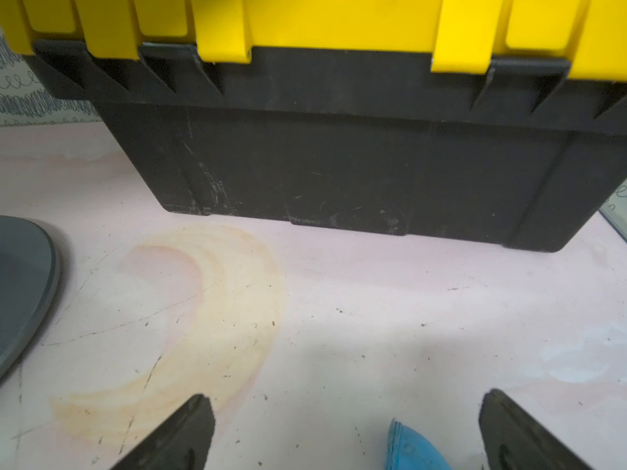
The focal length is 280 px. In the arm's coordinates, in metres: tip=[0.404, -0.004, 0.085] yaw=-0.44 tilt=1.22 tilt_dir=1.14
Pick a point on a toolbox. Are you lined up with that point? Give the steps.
Toolbox: at (359, 164)
Going straight down, the gripper lands at: (345, 453)
Error right in the picture: about 0.007 m
Error up in the picture: about 0.130 m
Picture right, in the arm's axes = (cos(yaw), sin(yaw)) = (cos(-0.44), sin(-0.44)) = (0.905, -0.426)
Picture up, in the arm's axes = (-sin(yaw), cos(yaw)) = (0.426, 0.905)
Move = error right * picture right + error up * picture up = 0.007 * (0.905, -0.426) + 0.130 * (0.426, 0.905) = (0.062, 0.115) m
Target = tip + move = (0.404, -0.004) + (0.062, 0.115) = (0.466, 0.111) m
Length of the move = sqrt(0.062^2 + 0.115^2) = 0.131 m
Lined up (within 0.02 m)? 0.131 >= 0.02, so no
